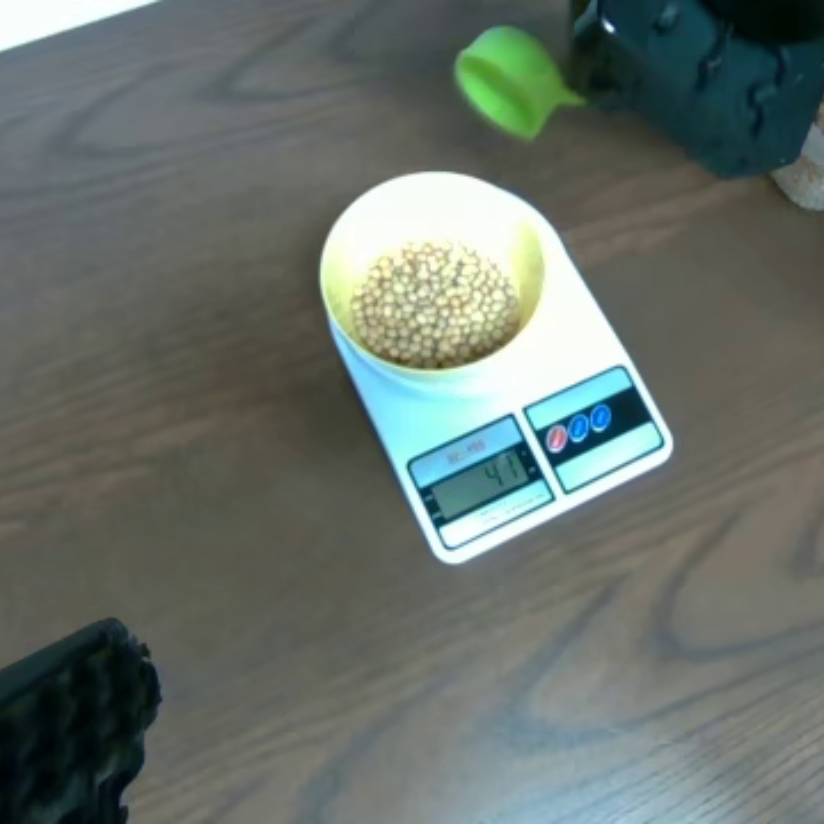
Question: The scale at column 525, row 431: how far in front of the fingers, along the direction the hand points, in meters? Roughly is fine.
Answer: That'd be 0.31 m.

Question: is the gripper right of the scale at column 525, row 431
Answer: No

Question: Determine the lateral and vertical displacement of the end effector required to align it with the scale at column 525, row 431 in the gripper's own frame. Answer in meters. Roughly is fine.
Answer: Shift 0.01 m to the right and 0.12 m down.

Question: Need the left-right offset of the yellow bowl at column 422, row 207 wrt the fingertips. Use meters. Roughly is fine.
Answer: Close to 0.05 m to the left.

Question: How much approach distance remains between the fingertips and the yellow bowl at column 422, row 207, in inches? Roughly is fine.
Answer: About 14 in along the axis.

